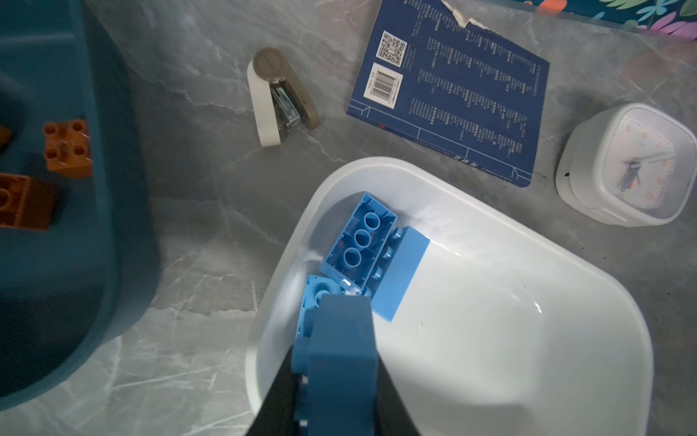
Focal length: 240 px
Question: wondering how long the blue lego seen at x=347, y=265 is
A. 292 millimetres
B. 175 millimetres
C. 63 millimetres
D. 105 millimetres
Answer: C. 63 millimetres

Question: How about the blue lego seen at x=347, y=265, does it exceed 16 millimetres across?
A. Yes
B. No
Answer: A. Yes

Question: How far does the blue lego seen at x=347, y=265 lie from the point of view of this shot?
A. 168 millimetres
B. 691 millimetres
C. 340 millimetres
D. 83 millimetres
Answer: A. 168 millimetres

